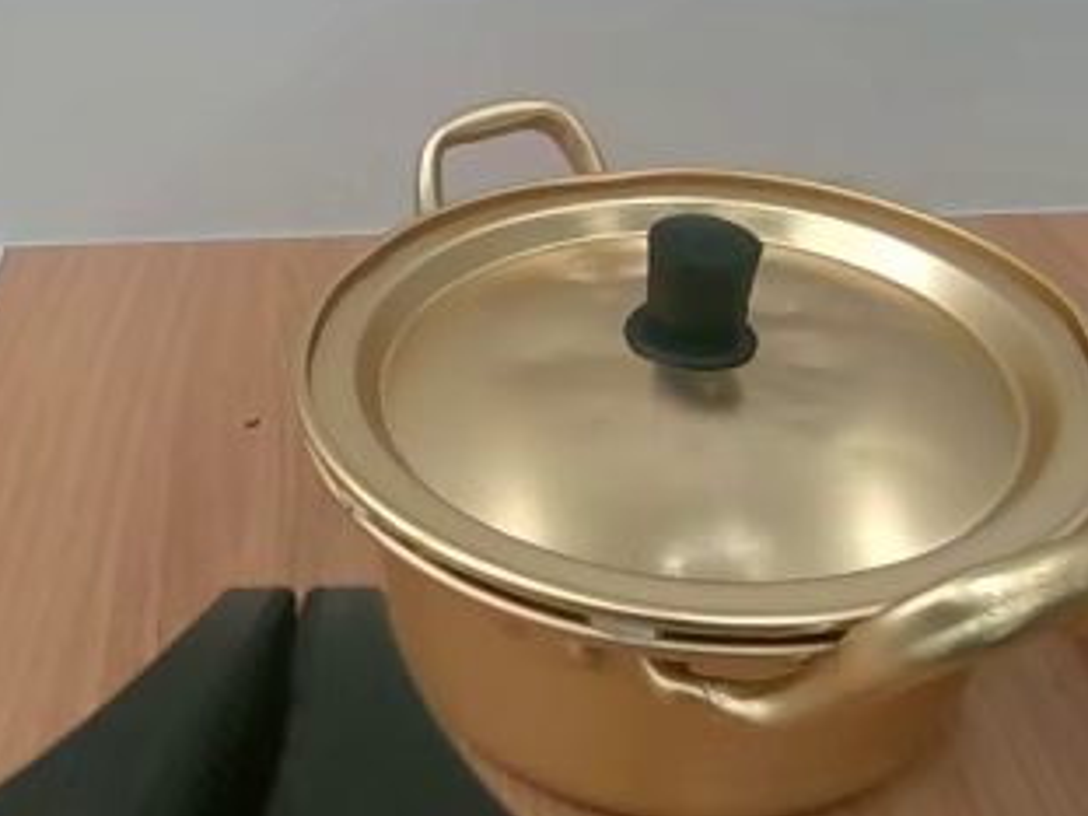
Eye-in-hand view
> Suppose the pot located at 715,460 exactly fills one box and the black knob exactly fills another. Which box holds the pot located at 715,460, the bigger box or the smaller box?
the bigger box
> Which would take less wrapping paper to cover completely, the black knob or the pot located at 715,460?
the black knob
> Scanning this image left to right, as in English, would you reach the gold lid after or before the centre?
after
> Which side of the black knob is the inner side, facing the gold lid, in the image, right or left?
right
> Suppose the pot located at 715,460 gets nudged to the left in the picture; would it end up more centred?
yes
